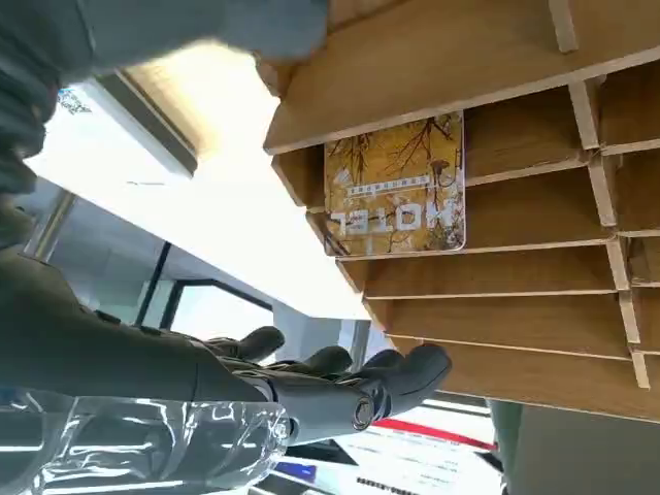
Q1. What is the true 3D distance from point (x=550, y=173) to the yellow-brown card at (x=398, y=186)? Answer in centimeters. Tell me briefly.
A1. Straight-line distance, point (x=550, y=173) to the yellow-brown card at (x=398, y=186): 4.9 centimeters.

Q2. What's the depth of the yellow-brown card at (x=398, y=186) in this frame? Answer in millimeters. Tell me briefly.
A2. The yellow-brown card at (x=398, y=186) lies at roughly 142 millimeters from the camera.

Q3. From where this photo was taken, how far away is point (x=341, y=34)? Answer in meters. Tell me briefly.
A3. The z-distance from the camera to point (x=341, y=34) is 0.163 meters.

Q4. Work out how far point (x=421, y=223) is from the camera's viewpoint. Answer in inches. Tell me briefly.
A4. The estimated depth of point (x=421, y=223) from the camera is 5.3 inches.

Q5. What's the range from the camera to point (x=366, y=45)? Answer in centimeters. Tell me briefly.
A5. The range from the camera to point (x=366, y=45) is 14.9 centimeters.

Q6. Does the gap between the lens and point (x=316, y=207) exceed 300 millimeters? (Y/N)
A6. N

